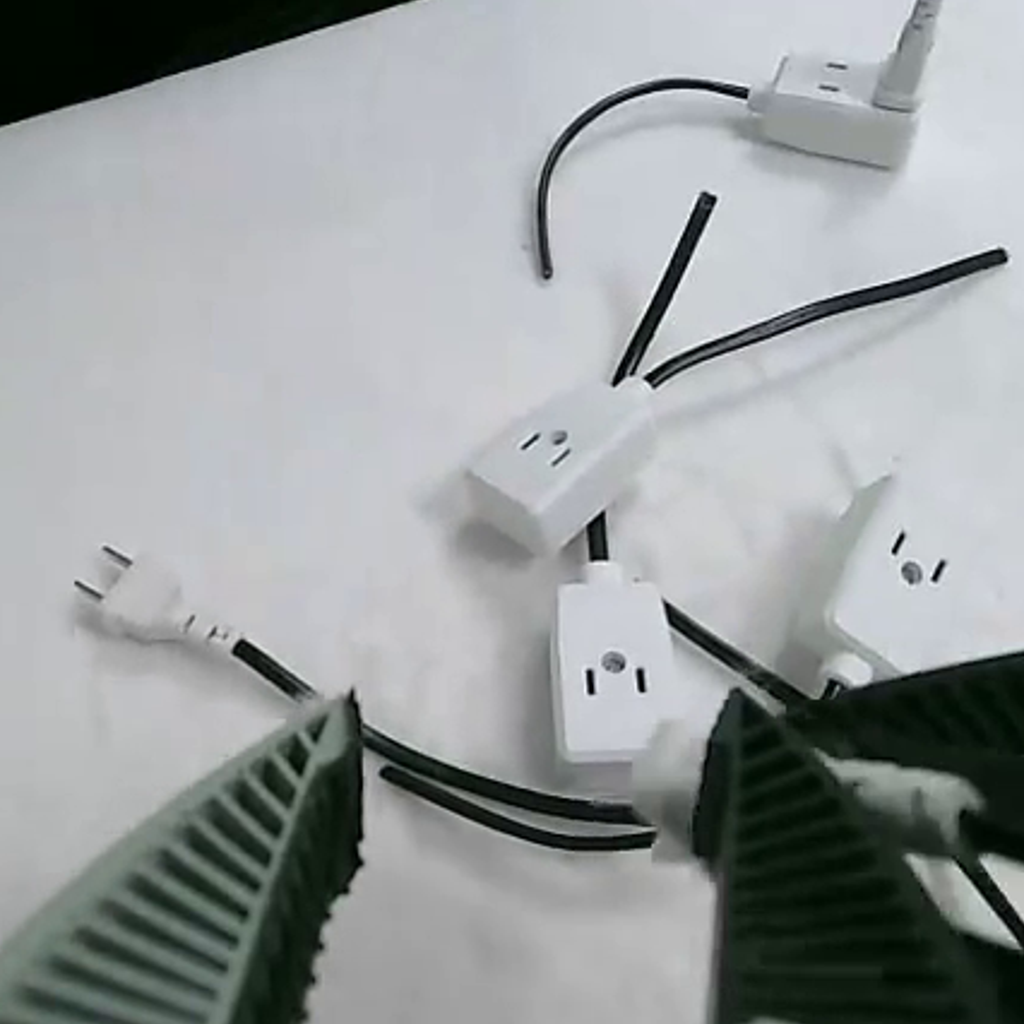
1. In the camera image, which way does the gripper travel when it goes straight from the white connector block at column 818, row 106 over to the two-prong plug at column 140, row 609: left or right?
left
2. Shove the white connector block at column 818, row 106 toward the two-prong plug: does it go left or right in this picture?
left
